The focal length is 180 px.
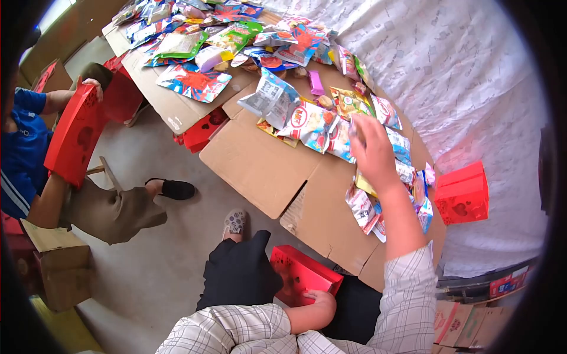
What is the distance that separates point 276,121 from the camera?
1.316 ft

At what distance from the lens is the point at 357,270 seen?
0.39m

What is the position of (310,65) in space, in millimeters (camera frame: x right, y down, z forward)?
(114, -339, 514)

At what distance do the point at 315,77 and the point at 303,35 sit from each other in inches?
6.56

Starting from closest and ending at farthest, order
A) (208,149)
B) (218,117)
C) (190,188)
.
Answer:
(208,149)
(218,117)
(190,188)

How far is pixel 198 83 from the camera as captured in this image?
0.39 m

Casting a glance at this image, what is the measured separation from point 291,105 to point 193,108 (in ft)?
0.78

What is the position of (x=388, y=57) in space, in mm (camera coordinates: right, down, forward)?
(408, -408, 468)

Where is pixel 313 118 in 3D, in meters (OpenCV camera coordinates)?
(0.086, -0.118, 0.397)

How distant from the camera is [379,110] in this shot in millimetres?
511

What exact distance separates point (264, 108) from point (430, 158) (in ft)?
2.60

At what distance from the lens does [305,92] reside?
1.547 feet

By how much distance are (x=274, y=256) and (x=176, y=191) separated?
0.51 m

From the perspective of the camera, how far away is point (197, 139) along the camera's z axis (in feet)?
1.84

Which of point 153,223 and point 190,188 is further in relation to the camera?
point 190,188

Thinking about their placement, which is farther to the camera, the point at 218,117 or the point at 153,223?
the point at 218,117

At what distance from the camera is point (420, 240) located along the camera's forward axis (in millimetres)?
240

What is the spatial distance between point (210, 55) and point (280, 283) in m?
0.59

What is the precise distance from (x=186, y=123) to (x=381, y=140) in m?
0.41

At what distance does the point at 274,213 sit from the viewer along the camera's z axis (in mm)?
383

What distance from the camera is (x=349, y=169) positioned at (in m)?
0.43

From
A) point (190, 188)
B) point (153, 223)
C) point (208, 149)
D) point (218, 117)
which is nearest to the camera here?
point (208, 149)
